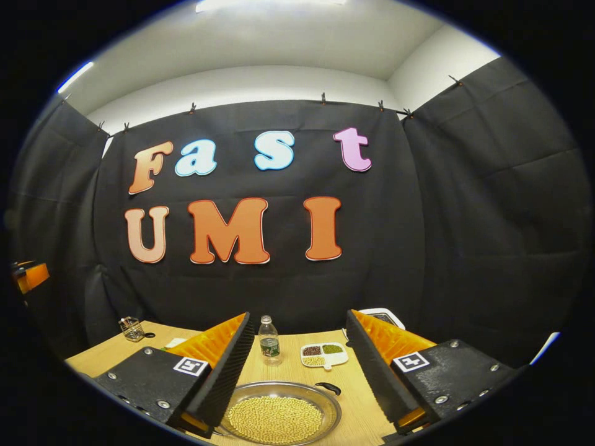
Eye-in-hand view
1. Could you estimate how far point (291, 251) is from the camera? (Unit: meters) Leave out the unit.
0.878
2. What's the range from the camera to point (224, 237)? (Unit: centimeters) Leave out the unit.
85.0
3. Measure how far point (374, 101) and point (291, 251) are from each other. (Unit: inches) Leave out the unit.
53.3
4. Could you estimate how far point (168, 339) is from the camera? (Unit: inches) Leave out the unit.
22.7
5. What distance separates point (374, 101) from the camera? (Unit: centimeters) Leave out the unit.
115.5
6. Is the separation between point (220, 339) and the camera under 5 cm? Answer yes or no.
No.
